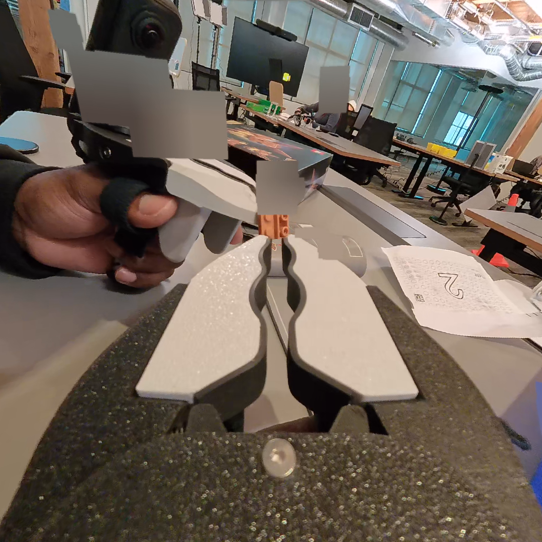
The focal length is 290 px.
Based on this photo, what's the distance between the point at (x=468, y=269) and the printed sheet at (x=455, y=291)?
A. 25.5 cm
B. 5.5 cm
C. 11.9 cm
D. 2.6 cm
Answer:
B
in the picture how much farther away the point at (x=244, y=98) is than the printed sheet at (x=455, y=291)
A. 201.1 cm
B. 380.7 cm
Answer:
B
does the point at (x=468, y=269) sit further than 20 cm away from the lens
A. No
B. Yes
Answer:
B
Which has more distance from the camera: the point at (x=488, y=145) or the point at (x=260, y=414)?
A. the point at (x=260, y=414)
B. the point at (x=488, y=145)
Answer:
B
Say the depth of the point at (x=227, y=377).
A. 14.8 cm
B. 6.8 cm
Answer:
B
